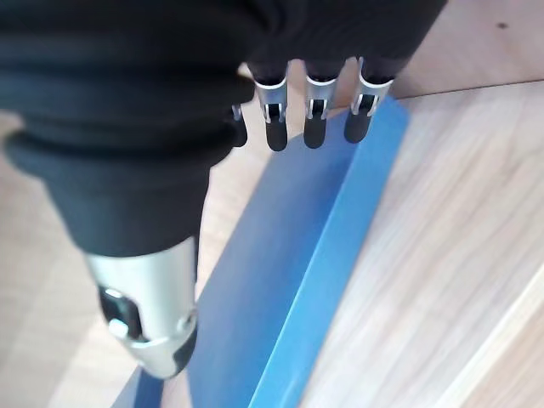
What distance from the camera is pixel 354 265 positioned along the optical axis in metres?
0.243

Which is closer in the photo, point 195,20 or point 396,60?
point 195,20

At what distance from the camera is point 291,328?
219mm

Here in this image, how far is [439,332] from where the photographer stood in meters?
0.168

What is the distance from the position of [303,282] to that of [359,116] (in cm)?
13.5

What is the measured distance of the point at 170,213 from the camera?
2.84 inches

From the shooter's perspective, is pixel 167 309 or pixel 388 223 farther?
pixel 388 223

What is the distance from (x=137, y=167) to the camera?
0.058m

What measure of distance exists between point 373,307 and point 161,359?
0.165m

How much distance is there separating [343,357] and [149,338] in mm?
167

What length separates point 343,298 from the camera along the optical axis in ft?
0.773

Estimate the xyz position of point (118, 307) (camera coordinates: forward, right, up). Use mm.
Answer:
(90, -47, -30)

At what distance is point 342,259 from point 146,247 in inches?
7.72

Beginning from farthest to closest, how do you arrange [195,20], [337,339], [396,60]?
[337,339] → [396,60] → [195,20]

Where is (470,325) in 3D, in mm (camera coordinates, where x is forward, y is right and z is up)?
(157, 124, -64)

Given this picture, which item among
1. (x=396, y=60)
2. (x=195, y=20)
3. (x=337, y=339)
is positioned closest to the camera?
(x=195, y=20)

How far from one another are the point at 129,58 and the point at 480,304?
0.205m

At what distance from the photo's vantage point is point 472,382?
15.0 cm

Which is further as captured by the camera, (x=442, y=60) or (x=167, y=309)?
(x=442, y=60)

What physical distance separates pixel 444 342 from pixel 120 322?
0.179 m

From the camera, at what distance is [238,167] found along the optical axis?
49.1cm

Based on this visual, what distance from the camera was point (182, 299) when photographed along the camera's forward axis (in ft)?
0.321

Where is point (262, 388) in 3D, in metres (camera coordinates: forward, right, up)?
(0.210, 0.002, -0.134)
